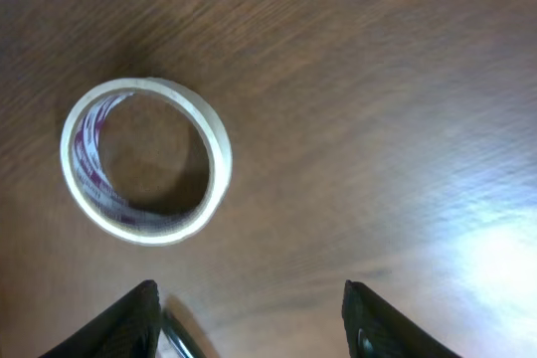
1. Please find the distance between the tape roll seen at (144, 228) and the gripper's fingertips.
Measured at the fingertips, my distance to the tape roll seen at (144, 228) is 11.4 cm.
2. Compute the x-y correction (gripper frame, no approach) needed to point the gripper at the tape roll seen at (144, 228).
In the gripper's own frame, pointing the fingers straight at the tape roll seen at (144, 228) calls for a shift of 6.4 cm to the left and 3.4 cm down.
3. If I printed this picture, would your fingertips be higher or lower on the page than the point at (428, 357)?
In the picture, the fingertips appear higher than the point at (428, 357).
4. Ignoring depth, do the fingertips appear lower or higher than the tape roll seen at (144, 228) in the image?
In the image, the fingertips appear lower than the tape roll seen at (144, 228).
